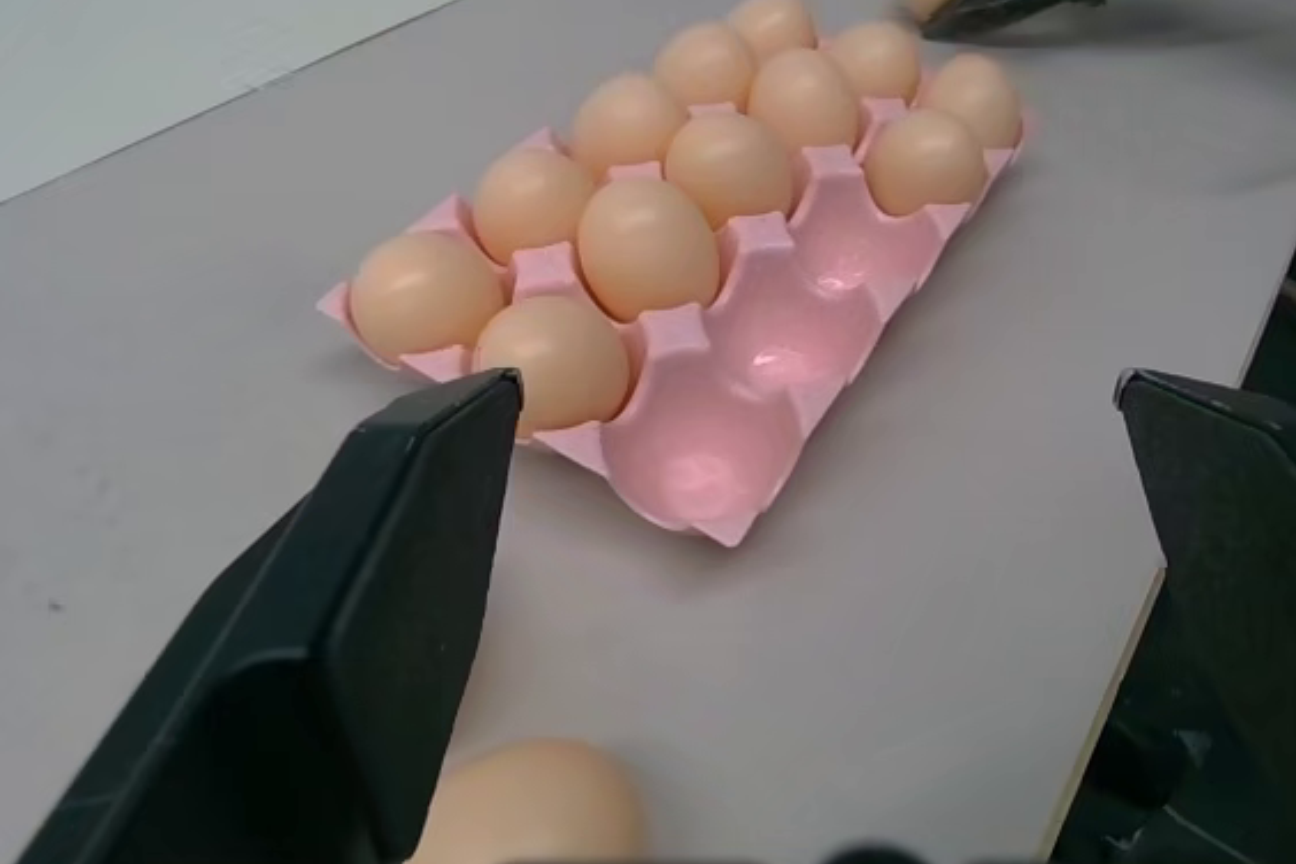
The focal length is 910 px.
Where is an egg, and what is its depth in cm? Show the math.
Position in the image: (646, 242)
Edge pixels: (579, 260), (711, 232)
Span in pixels = √((711 - 579)² + (260 - 232)²) = 135 px
True span ≈ 3.8 cm
Distance = focal length · true span / span in pixels = 910 · 3.8 / 135 = 25.6 cm
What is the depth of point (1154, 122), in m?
0.392
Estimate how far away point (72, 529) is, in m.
0.221
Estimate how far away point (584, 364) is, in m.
0.222
